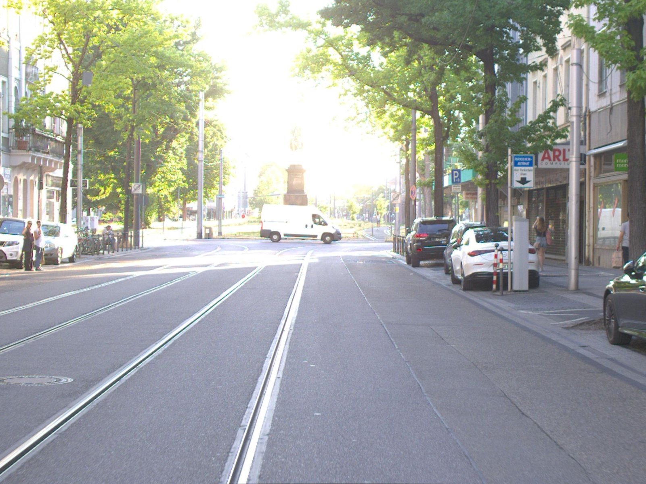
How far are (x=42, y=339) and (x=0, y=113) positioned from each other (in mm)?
43228

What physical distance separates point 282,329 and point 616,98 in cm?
2592

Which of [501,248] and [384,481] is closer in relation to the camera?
[384,481]

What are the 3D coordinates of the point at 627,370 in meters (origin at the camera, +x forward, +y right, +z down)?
(15.20, 3.34, 1.40)

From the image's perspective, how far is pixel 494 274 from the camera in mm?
32367

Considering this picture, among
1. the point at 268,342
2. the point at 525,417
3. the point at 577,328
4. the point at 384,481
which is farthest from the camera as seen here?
the point at 577,328

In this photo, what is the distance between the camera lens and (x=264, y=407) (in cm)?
1123

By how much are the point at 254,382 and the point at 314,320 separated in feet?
26.9

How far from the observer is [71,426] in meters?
10.1

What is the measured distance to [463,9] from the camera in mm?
39301

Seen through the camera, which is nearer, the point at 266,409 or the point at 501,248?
the point at 266,409

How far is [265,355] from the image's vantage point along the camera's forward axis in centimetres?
1569

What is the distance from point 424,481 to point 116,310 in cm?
1522

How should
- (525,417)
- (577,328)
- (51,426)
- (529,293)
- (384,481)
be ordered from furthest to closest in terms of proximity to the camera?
(529,293)
(577,328)
(525,417)
(51,426)
(384,481)

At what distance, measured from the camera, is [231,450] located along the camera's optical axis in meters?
9.12

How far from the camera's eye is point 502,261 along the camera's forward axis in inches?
1267

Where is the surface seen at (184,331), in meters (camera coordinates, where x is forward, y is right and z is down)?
(18.73, -1.87, 1.21)

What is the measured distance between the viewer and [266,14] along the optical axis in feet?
177

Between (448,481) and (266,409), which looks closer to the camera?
(448,481)

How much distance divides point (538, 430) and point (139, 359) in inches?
228

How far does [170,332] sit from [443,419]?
8310mm

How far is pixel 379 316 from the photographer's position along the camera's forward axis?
22.4 meters

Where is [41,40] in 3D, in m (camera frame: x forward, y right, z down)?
(67.49, -13.74, -9.78)
